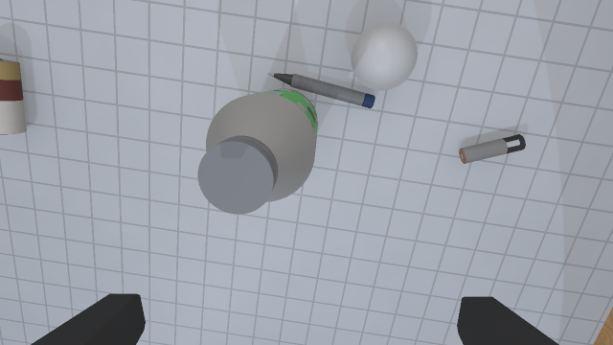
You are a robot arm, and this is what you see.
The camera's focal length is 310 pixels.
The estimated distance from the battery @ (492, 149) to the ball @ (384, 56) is 5.2 in.
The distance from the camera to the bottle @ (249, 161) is 4.7 in.
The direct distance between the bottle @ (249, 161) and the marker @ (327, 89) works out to 6.3 in.
